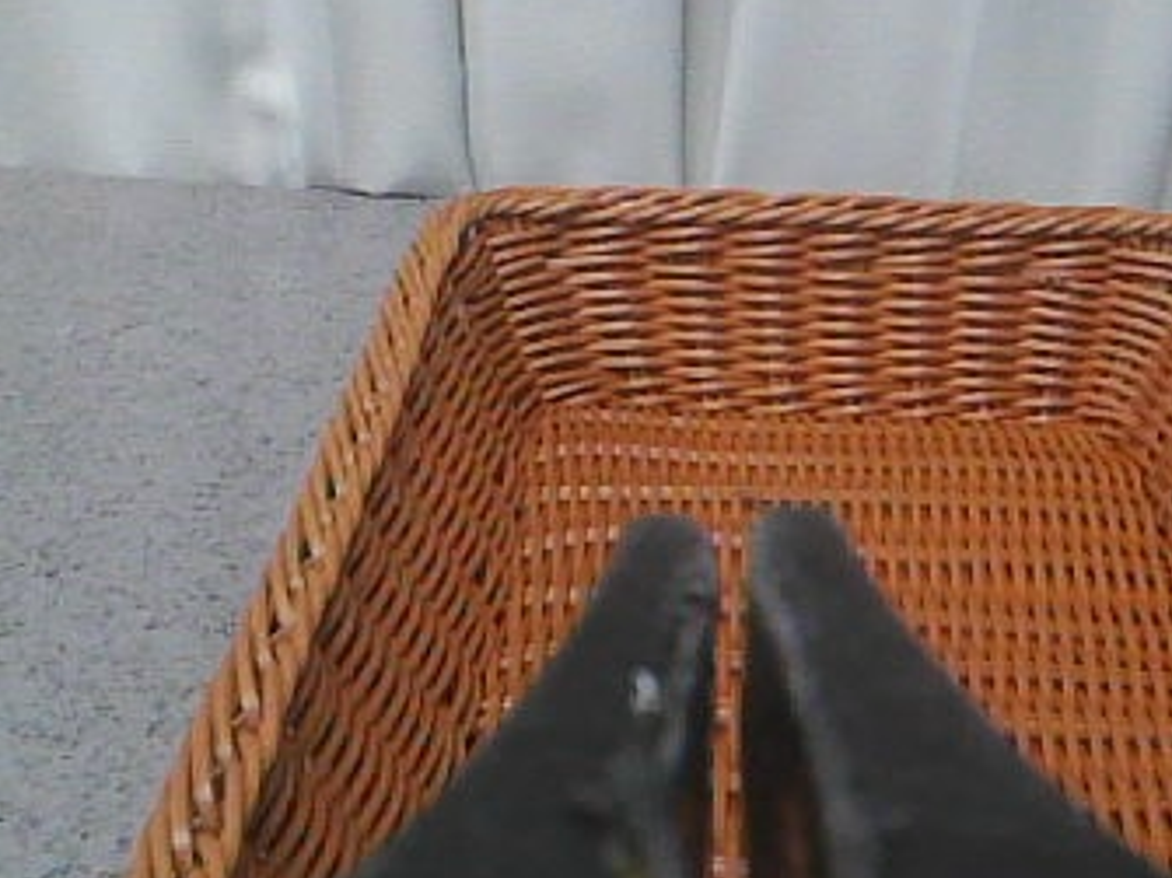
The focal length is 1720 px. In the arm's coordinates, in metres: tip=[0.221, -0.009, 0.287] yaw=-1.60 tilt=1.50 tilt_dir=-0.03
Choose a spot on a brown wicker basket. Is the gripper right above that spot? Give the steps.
Brown wicker basket: pixel (1110, 456)
Going straight down, the gripper lands: below the image
Error right in the image: about 0.132 m
Error up in the image: about 0.321 m
Image right, in the arm's axes = (cos(yaw), sin(yaw)) = (cos(-1.60), sin(-1.60)) = (-0.029, -1.000)
Image up, in the arm's axes = (-sin(yaw), cos(yaw)) = (1.000, -0.029)
Move = error right * image right + error up * image up = 0.132 * (-0.029, -1.000) + 0.321 * (1.000, -0.029) = (0.317, -0.141) m
Target = tip + move = (0.221, -0.009) + (0.317, -0.141) = (0.538, -0.150) m
Length of the move = sqrt(0.317^2 + (-0.141)^2) = 0.347 m
Lined up (within 0.02 m)? 0.347 >= 0.02, so no
